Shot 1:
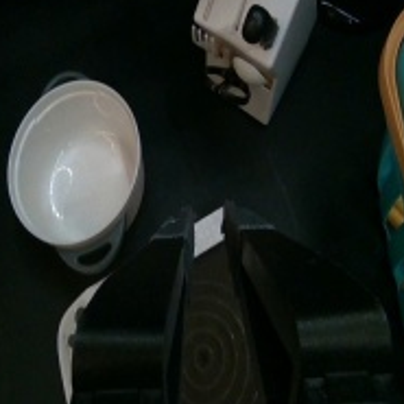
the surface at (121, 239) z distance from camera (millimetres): 313
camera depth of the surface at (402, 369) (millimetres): 286
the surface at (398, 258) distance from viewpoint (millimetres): 279
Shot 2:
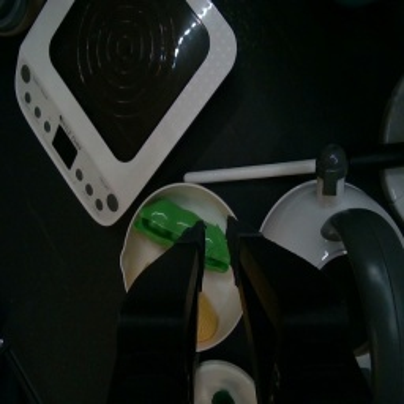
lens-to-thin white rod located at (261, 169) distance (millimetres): 229
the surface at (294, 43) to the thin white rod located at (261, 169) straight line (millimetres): 94
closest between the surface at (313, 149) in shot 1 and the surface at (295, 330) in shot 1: surface at (295, 330) in shot 1
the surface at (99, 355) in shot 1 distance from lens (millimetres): 71
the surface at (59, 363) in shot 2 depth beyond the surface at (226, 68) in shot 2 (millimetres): 75
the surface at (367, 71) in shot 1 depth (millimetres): 369
